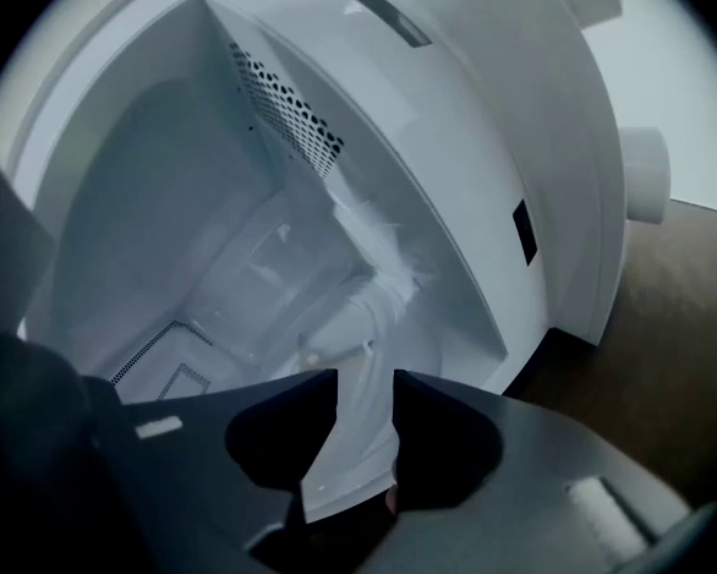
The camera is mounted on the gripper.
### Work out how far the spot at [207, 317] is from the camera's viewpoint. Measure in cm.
around 27.5 centimeters

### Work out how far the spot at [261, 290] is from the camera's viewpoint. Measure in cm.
around 29.4 centimeters

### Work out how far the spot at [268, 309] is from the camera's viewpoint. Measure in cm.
around 30.8 centimeters

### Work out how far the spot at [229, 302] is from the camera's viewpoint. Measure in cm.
around 28.4 centimeters

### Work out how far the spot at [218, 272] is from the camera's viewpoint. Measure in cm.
around 26.1 centimeters

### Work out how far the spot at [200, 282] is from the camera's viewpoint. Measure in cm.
around 25.4 centimeters

